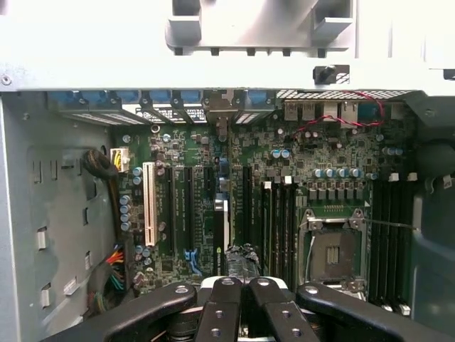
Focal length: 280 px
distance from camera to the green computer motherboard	30cm.
